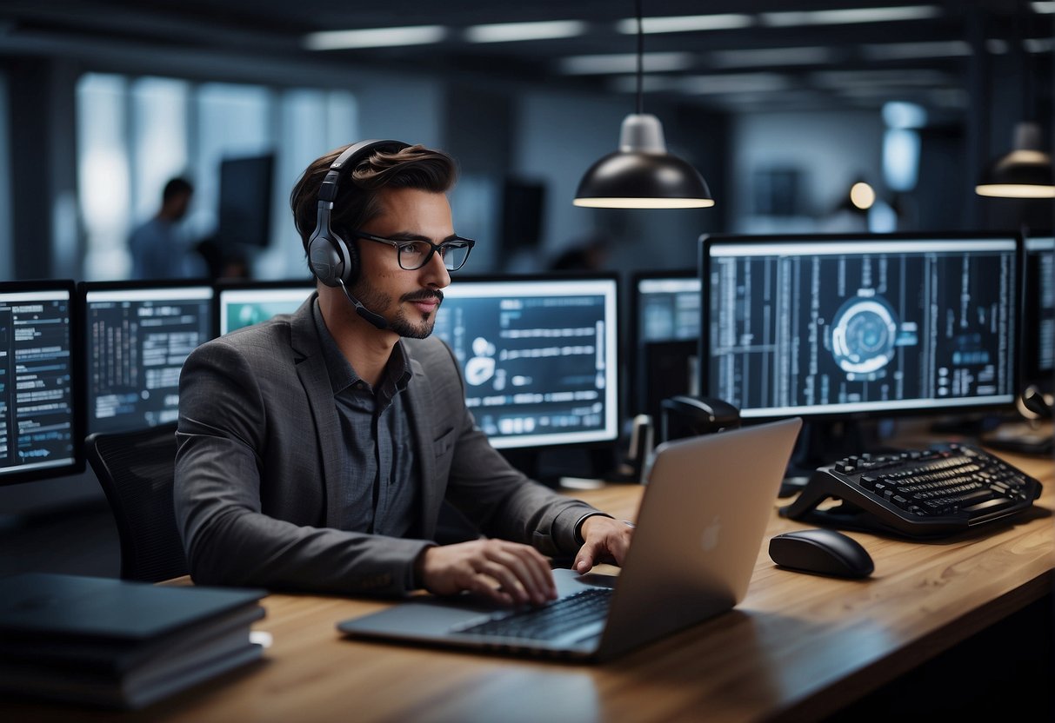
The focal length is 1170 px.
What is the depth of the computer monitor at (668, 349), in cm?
278.3
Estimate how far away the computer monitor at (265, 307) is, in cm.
237.9
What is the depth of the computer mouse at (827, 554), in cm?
168.1
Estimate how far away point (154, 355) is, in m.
2.40
